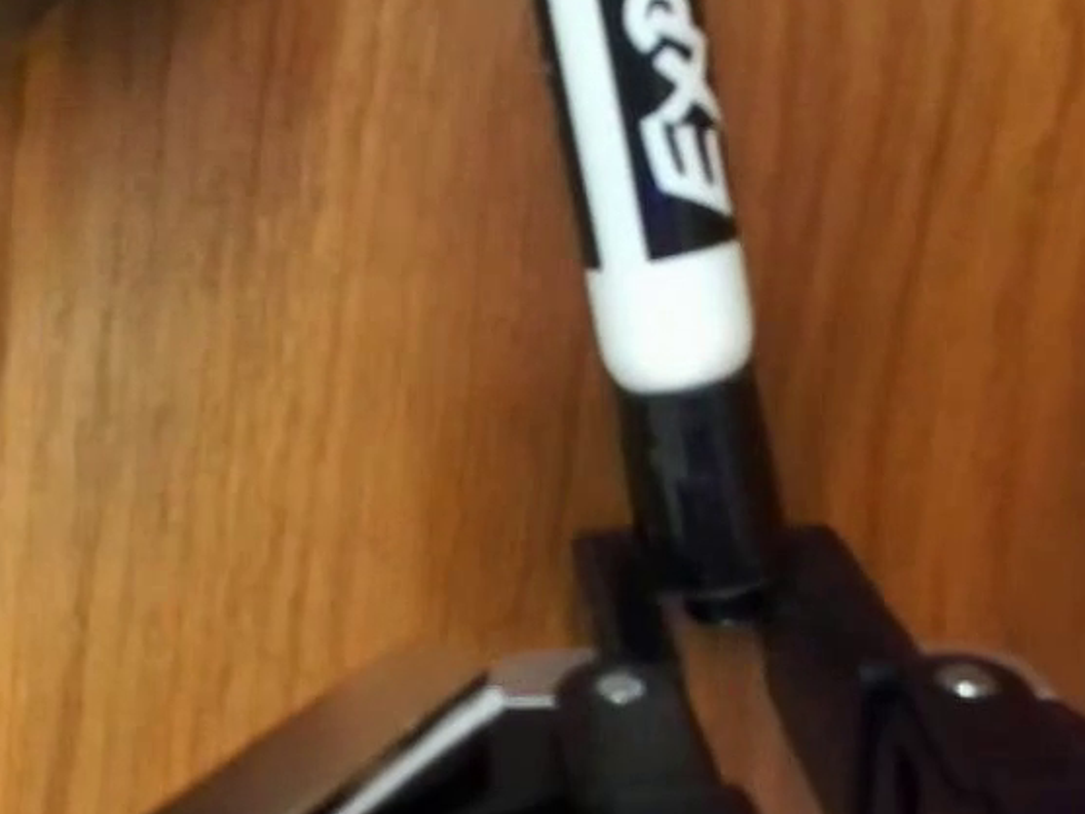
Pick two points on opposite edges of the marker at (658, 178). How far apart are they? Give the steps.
Physical size ≈ 1.5 cm
Edge pixels: (575, 193), (726, 166)
Size in pixels = sqrt((726 - 575)^2 + (193 - 166)^2) = 153 px
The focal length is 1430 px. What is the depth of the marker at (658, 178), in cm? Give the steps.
Distance from the camera = focal length * physical size / size in pixels = 1430 * 1.5 / 153 = 14.0 cm
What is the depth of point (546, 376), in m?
0.167
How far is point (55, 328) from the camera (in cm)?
16.6
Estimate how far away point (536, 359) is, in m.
0.166
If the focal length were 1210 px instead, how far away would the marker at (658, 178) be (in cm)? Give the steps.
Distance from the camera = focal length * physical size / size in pixels = 1210 * 1.5 / 153 = 11.9 cm
